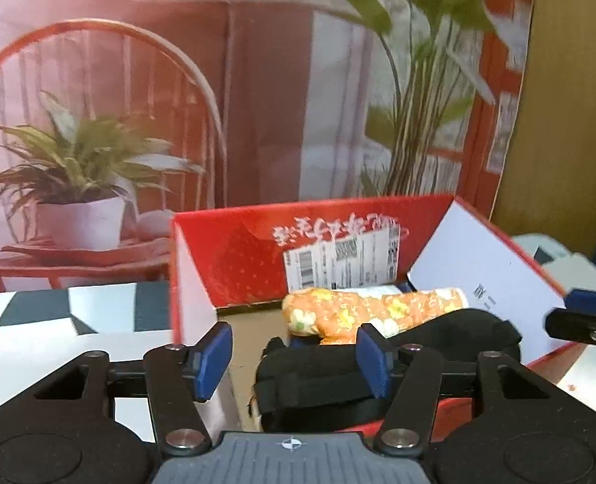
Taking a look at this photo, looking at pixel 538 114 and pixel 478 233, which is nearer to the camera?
pixel 478 233

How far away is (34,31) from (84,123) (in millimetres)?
152

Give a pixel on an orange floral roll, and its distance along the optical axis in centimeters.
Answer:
(348,313), 30.1 centimeters

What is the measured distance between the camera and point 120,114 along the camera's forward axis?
1.338ft

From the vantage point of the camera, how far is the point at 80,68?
357 millimetres

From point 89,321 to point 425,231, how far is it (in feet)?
1.311

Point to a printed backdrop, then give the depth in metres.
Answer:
(128, 85), 0.391 metres

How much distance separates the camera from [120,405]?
0.274 m

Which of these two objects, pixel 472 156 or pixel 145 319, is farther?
pixel 472 156

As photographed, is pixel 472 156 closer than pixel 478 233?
No

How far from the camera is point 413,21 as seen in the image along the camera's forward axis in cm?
42.9

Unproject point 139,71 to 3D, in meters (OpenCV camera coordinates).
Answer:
(-0.196, -0.212, 0.385)

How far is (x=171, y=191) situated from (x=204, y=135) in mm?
94

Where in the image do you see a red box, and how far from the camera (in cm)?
(250,266), 35.8 cm

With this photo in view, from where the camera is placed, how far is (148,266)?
541 mm

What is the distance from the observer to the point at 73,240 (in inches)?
18.91

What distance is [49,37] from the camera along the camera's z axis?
12.59 inches

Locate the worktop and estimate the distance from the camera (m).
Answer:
(30, 354), 0.301 m

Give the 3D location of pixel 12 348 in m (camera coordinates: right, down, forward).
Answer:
(-0.318, 0.118, 0.301)

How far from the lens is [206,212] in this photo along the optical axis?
12.51 inches

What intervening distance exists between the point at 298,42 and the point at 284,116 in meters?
0.104
